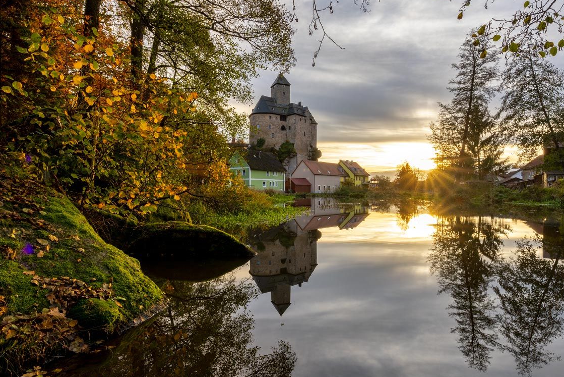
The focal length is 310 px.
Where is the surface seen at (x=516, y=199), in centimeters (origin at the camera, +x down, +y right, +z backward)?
(100, 2199, -2791)

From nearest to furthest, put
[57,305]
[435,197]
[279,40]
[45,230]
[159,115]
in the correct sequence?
1. [57,305]
2. [45,230]
3. [159,115]
4. [279,40]
5. [435,197]

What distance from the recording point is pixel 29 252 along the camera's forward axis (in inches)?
138

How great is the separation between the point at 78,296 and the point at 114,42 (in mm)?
10811

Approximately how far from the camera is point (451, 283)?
16.4ft

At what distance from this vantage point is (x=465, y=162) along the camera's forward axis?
28.8 meters

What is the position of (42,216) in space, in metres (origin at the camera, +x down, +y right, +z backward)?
(0.37, -3.11, -4.17)

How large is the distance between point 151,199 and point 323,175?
2344 inches

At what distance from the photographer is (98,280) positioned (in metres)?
3.70

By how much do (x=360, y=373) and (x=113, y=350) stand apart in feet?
7.56

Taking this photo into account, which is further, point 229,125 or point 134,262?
point 229,125

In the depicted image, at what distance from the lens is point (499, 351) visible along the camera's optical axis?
2.94 metres

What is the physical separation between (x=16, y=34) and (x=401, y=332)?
9120mm

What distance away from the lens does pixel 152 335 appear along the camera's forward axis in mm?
3305

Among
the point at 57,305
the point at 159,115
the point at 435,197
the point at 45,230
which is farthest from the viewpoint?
the point at 435,197

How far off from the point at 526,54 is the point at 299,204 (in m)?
26.3

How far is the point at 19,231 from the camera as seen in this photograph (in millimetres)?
3668

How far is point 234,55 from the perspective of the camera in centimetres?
1101

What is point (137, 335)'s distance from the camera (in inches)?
130

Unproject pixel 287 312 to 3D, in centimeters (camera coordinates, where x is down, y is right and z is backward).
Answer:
(168, 8, -415)

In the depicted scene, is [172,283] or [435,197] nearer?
[172,283]

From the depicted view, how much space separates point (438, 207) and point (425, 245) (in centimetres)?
1824

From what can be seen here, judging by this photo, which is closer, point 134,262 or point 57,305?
point 57,305
